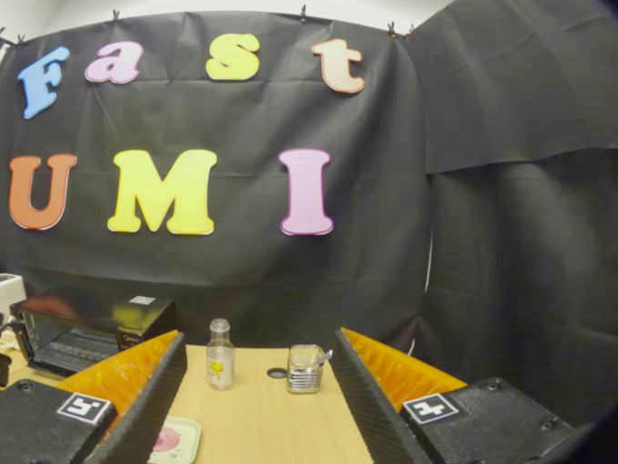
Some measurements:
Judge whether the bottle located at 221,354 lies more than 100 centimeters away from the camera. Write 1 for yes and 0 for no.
0
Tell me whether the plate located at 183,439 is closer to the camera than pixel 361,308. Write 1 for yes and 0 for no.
1
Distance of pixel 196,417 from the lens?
42.3 centimeters
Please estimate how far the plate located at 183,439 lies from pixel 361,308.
70.2 centimeters
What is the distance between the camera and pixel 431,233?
92.7 centimeters
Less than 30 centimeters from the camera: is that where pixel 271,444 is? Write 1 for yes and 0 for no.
0
